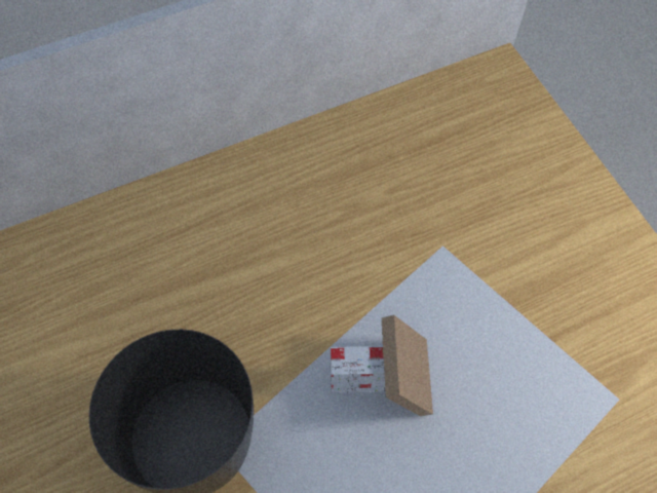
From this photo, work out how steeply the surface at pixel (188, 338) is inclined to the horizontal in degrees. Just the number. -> 86
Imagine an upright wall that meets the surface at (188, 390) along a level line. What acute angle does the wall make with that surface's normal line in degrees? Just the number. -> 0
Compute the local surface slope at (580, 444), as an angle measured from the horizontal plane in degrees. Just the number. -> 3
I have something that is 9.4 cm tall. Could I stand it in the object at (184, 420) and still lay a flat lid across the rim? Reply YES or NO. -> YES
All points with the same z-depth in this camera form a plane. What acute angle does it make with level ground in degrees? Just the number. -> 28
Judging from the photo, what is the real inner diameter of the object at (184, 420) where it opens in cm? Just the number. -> 21.5
